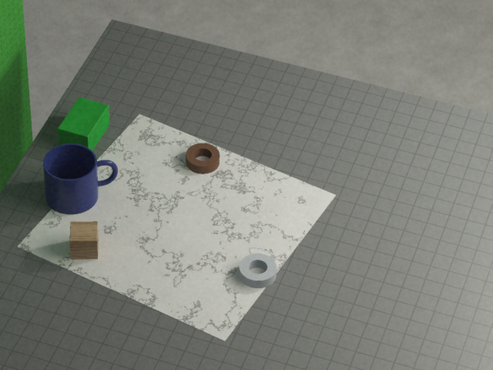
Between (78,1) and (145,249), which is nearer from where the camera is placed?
(145,249)

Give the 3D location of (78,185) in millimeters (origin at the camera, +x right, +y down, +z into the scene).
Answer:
(-285, 1, 2966)

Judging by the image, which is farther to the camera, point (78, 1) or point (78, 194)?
point (78, 1)

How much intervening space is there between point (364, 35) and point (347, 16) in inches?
3.33

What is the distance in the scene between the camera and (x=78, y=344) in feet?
9.197

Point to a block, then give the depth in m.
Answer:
(84, 123), 3.105 m

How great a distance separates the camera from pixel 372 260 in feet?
9.702

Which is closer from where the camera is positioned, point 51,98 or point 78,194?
point 78,194

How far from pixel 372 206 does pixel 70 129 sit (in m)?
0.551

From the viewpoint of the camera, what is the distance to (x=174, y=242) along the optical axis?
2971 mm

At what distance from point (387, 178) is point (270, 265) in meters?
0.316

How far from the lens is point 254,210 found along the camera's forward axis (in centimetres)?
303.1

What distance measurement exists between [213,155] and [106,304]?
0.381 metres

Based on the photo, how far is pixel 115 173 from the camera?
3024 millimetres

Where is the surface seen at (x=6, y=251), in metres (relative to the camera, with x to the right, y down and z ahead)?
(-0.405, 0.112, 2.944)

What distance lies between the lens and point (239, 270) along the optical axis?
291.5cm

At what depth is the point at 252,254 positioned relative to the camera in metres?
2.930

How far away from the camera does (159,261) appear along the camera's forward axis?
2938mm
